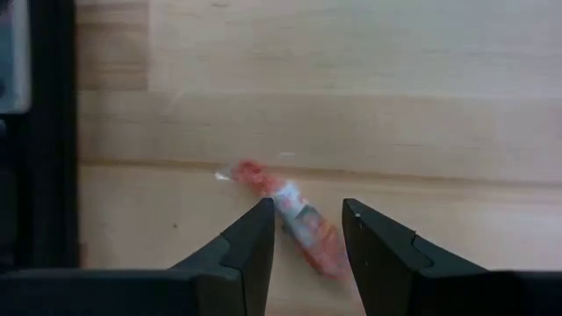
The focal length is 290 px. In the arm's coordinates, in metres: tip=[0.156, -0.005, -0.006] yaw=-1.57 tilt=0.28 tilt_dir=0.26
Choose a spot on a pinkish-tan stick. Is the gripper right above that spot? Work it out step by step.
Pinkish-tan stick: at (294, 218)
Going straight down, the gripper lands at: (309, 207)
Offset right in the picture ≈ -0.006 m
Offset up in the picture ≈ -0.004 m
Picture right, in the arm's axes = (cos(yaw), sin(yaw)) = (cos(-1.57), sin(-1.57)) = (0.001, -1.000)
Picture up, in the arm's axes = (-sin(yaw), cos(yaw)) = (1.000, 0.001)
Move = offset right · picture right + offset up · picture up = -0.006 · (0.001, -1.000) + (-0.004) · (1.000, 0.001) = (-0.004, 0.006) m
New position = tip + move = (0.156, -0.005) + (-0.004, 0.006) = (0.152, 0.001) m
Length of the move = √((-0.004)² + 0.006²) = 0.007 m
Lined up (within 0.02 m)? 0.007 < 0.02, so yes
